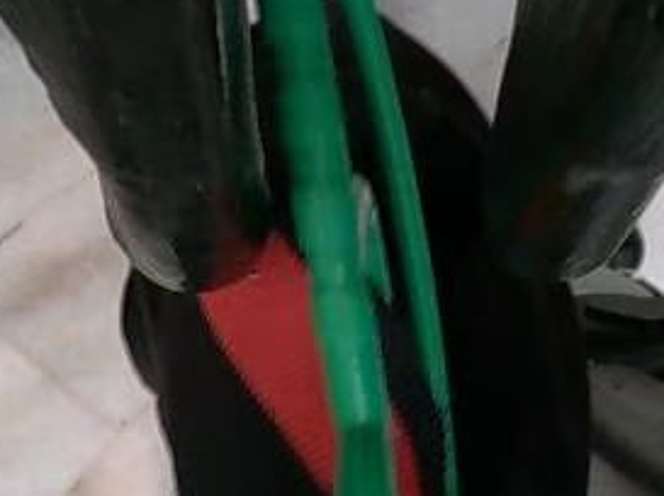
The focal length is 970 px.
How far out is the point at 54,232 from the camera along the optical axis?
86.0 cm

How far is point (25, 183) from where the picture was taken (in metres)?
0.847

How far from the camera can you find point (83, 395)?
0.904 m

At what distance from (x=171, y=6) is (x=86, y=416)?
0.896 meters

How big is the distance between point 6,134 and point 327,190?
0.803 metres

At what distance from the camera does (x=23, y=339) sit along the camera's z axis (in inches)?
34.99

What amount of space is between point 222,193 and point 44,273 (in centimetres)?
83.4

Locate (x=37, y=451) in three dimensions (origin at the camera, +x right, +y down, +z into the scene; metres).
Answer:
(-0.286, 0.198, 0.922)

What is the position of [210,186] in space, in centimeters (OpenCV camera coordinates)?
(-0.9, -0.5, 7.4)

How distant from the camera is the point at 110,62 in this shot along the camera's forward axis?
0.064 meters

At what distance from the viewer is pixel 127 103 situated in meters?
0.066

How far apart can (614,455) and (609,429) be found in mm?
14

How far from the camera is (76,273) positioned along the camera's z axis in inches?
34.23

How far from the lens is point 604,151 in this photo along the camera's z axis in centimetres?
7.5

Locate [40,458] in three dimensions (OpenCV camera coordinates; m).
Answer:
(-0.285, 0.206, 0.924)

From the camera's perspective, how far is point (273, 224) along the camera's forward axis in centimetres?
9.3

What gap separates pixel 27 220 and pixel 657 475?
646 mm
